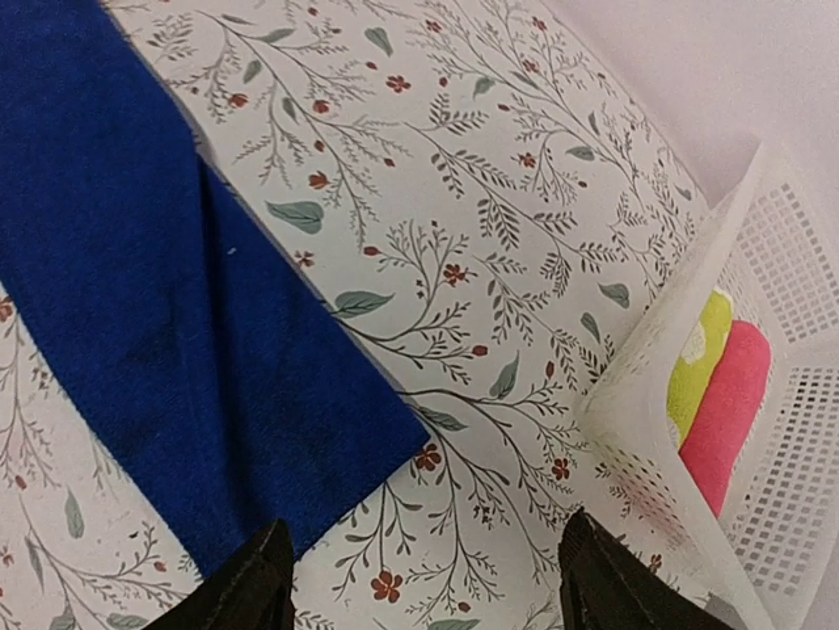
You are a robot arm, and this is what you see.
**Which side edge of the image is the pink roll not close to, right or left?**
Left.

**In a top-bottom mirrored copy of this photo, which side shows the pink roll, right or left?**
Right.

